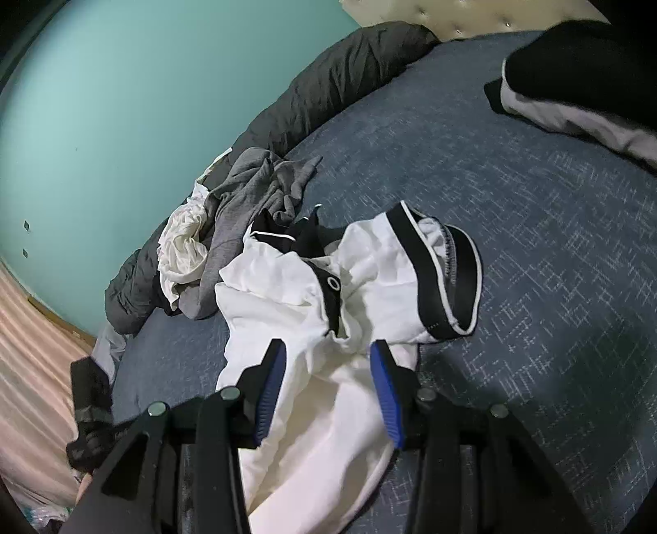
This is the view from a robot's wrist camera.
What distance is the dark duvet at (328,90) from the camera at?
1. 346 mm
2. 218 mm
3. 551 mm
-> 3
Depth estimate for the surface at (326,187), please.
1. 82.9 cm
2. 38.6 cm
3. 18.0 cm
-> 2
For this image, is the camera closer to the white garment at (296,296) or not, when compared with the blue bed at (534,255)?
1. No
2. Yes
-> 1
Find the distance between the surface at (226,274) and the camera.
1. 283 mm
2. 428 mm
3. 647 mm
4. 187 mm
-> 1
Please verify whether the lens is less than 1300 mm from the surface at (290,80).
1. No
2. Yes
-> 2
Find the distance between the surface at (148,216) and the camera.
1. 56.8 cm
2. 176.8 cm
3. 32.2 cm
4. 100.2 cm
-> 4
